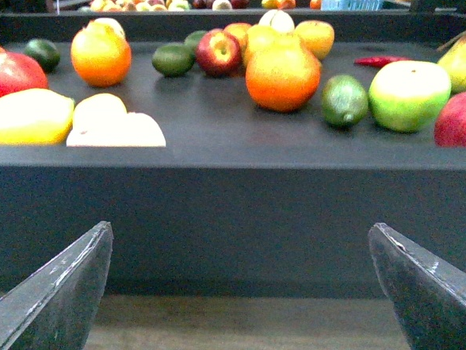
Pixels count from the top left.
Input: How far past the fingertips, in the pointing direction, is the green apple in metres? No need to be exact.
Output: 0.25 m more.
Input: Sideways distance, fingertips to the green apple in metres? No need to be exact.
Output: Looks like 0.20 m right.
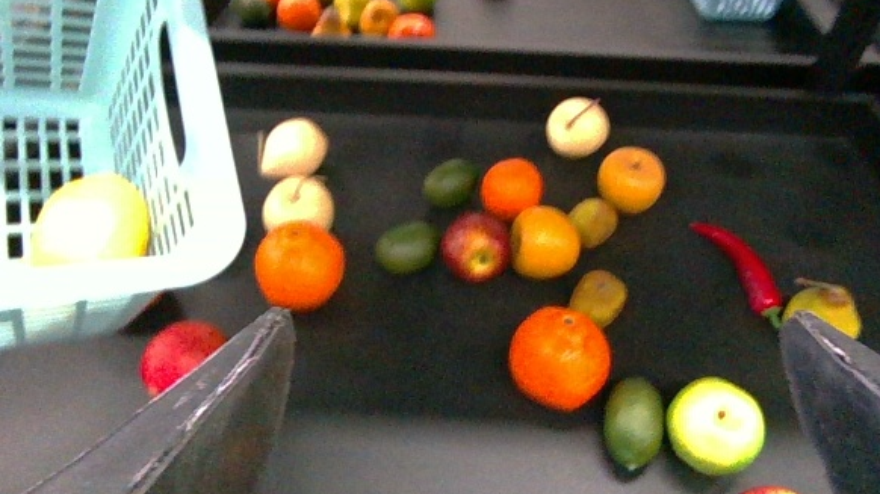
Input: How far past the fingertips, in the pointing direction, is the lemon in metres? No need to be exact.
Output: 0.24 m more.
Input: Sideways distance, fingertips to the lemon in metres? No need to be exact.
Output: Looks like 0.25 m left.
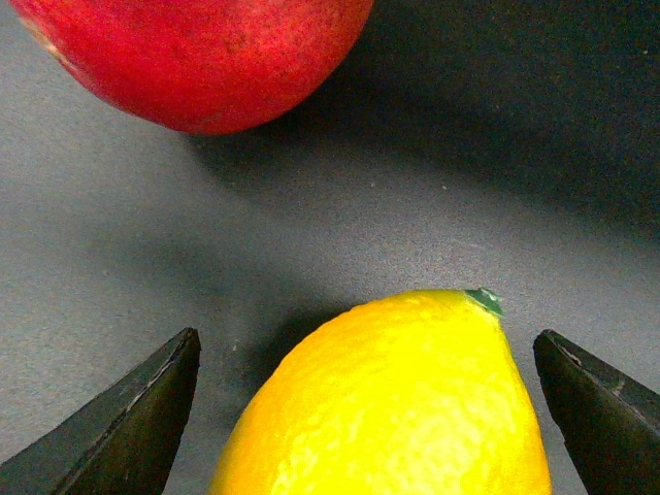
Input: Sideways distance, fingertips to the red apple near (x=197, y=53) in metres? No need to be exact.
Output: Looks like 0.03 m left.
